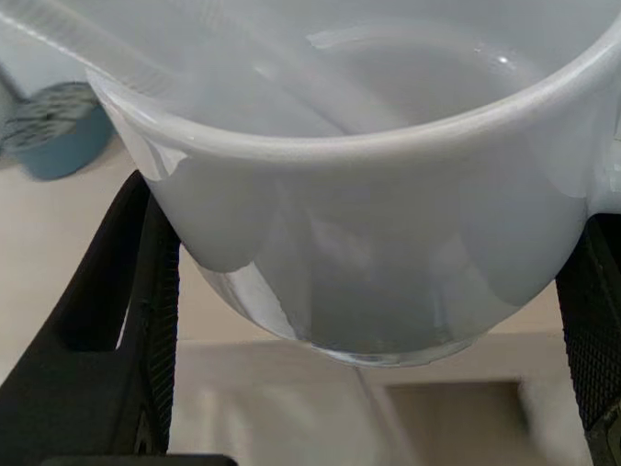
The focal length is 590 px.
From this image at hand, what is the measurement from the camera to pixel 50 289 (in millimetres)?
582

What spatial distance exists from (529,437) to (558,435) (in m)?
0.10

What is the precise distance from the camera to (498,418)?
34.26 inches

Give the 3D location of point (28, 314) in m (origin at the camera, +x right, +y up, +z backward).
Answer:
(-0.267, -0.076, -0.570)

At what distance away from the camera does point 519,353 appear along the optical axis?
0.44m

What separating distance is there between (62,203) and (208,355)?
0.29 meters

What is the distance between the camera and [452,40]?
0.13 meters

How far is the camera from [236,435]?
83.3cm

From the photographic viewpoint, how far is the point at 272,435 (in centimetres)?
83.0

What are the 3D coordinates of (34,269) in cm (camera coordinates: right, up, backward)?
(-27.9, -3.6, -60.8)

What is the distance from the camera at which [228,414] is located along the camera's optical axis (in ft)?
2.69

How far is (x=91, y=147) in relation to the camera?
68.4 centimetres

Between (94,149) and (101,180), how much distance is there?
0.04 metres

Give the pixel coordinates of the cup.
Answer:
(385, 144)
